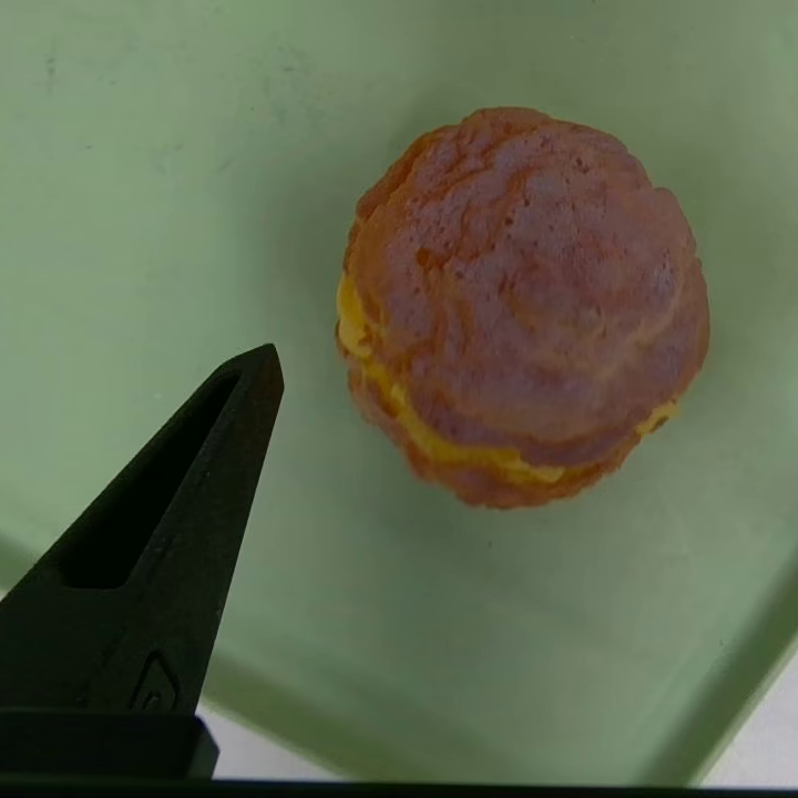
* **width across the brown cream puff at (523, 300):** 6.7 centimetres.
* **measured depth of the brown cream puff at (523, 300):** 11.1 centimetres.
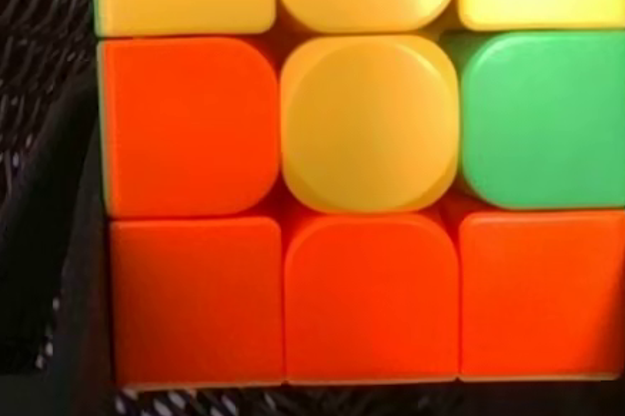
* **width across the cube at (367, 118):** 2.1 centimetres.
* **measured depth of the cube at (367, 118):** 10.5 centimetres.
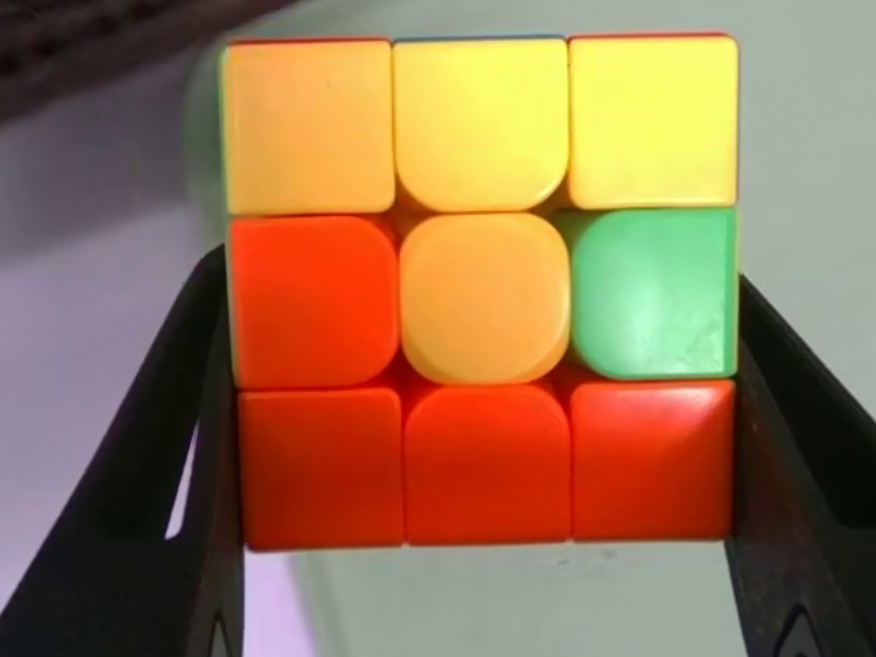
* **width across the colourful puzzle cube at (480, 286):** 6.2 centimetres.
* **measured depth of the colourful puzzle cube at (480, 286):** 10.7 centimetres.
